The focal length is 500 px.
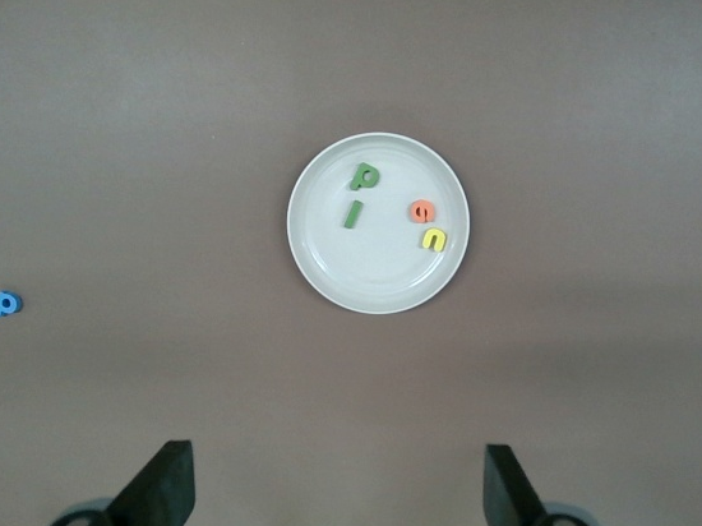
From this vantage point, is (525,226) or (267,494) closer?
(525,226)

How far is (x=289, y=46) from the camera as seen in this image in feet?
1.756

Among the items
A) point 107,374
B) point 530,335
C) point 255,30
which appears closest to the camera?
point 255,30

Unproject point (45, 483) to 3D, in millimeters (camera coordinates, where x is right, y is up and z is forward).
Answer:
(-406, -293, 664)

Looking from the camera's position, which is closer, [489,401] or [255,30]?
[255,30]

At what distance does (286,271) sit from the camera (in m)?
0.584

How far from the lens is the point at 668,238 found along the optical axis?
54.2 centimetres

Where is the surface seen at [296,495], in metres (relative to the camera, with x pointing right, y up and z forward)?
(-0.071, -0.305, 0.641)

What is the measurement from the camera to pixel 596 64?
0.514 meters

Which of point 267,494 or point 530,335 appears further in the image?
point 267,494

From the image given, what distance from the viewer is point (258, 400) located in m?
0.618

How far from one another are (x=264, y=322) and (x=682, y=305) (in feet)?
1.618

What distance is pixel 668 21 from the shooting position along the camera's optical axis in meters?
0.501

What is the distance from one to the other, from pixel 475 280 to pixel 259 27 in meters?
0.364

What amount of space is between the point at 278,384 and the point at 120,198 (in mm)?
287

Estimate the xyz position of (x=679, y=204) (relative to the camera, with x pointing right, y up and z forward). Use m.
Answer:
(0.369, 0.065, 0.534)

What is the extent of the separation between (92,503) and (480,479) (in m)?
0.515

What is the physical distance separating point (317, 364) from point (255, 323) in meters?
0.089

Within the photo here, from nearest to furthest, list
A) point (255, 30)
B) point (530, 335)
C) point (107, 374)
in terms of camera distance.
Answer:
point (255, 30) < point (530, 335) < point (107, 374)

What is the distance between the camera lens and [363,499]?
0.635 metres

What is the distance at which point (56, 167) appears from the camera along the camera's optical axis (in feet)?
1.902

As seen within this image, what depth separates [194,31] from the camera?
54.0 cm

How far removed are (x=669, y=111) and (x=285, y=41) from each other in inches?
16.55
